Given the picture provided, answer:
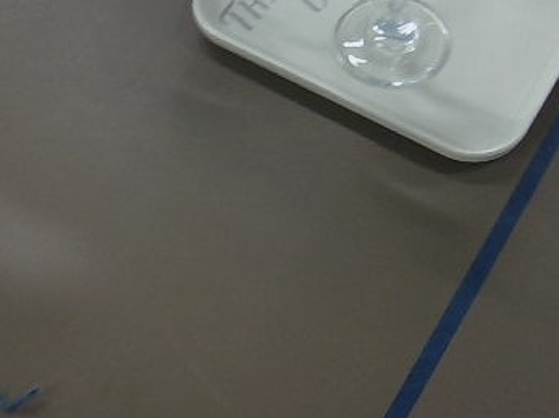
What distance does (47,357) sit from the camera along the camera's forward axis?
39.0cm

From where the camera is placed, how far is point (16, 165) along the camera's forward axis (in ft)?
1.456

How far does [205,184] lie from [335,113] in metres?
0.089

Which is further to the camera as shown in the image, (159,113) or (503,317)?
(159,113)

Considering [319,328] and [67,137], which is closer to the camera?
[319,328]

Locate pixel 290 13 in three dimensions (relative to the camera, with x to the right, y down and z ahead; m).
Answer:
(0.007, -0.126, 0.488)

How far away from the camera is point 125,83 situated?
468 mm

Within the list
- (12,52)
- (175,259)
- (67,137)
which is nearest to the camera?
(175,259)

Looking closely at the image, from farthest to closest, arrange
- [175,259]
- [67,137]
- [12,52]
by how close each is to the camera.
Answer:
[12,52] > [67,137] > [175,259]

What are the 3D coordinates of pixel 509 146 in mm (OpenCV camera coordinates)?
(128, -35, 422)

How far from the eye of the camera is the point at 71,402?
37.8 centimetres

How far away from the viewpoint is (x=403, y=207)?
0.423 m

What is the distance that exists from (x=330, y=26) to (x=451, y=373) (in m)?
0.231

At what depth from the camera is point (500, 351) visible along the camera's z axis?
38.3 cm

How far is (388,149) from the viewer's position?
44.0 cm

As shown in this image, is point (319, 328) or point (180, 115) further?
point (180, 115)

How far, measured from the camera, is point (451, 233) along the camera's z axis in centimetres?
41.4

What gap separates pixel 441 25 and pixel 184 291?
23.3cm

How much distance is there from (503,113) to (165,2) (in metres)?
0.227

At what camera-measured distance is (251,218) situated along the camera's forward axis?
42.2cm

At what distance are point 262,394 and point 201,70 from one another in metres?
0.207

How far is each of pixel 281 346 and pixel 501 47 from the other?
0.232 meters

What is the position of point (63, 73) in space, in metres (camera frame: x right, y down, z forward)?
(-0.136, -0.085, 0.473)
